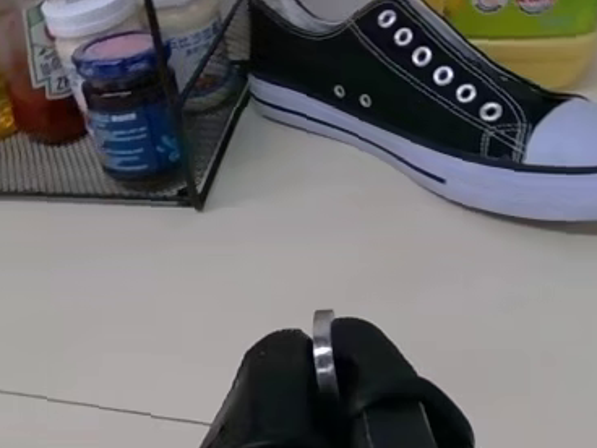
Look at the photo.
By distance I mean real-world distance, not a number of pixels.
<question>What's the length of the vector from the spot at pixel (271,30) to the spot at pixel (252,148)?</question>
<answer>Around 0.078 m, point to point.</answer>
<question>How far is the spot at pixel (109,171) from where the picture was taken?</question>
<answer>Somewhere near 0.398 m.</answer>
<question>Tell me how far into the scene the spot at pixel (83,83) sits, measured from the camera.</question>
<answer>Estimated at 0.378 m.</answer>
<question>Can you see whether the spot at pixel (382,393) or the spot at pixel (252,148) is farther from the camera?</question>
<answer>The more distant is the spot at pixel (252,148).</answer>
